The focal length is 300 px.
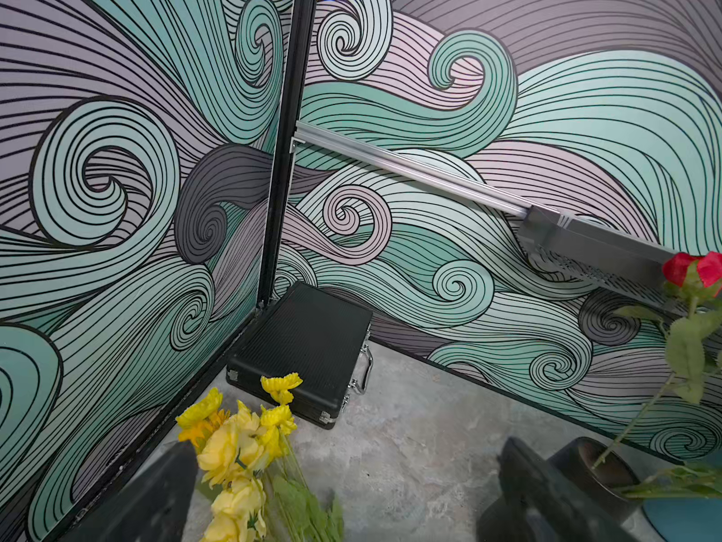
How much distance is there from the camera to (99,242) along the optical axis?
29.8cm

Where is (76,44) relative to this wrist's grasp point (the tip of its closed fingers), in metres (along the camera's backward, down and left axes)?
(-0.135, -0.218, 0.218)

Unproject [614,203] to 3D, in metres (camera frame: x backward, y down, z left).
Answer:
(-0.572, -0.113, -0.456)

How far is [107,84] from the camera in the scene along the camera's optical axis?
0.853 ft

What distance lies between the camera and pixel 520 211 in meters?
0.583

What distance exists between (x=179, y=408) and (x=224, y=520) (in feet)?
0.810

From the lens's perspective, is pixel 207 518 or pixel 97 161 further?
pixel 207 518

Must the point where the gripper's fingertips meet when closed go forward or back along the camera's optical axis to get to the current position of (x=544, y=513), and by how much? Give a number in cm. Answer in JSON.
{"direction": "back", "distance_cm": 2.0}

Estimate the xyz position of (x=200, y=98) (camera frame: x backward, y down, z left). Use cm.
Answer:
(-37.1, -20.0, 20.1)

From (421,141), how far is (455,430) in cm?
52.3

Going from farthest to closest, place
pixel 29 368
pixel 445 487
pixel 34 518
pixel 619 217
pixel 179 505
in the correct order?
pixel 619 217
pixel 445 487
pixel 34 518
pixel 29 368
pixel 179 505

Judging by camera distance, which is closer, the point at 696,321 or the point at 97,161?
the point at 97,161

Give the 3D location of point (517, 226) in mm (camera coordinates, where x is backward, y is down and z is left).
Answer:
(-615, -80, -306)

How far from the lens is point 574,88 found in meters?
0.518

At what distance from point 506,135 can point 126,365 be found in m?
0.689

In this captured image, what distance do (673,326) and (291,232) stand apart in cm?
66.0

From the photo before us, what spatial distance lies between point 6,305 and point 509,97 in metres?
0.695

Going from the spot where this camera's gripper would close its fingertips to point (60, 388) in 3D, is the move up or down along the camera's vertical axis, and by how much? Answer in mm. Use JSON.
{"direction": "down", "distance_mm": 64}

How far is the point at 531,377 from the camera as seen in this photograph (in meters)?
0.742

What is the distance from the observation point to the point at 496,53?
0.518 m

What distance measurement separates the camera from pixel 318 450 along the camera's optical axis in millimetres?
479

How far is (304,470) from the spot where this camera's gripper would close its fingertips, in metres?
0.429

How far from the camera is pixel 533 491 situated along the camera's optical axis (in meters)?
0.078

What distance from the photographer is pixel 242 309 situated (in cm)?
68.9

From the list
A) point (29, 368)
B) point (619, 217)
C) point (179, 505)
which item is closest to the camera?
point (179, 505)

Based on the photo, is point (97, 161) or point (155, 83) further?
point (155, 83)

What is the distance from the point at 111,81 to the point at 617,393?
1.013m
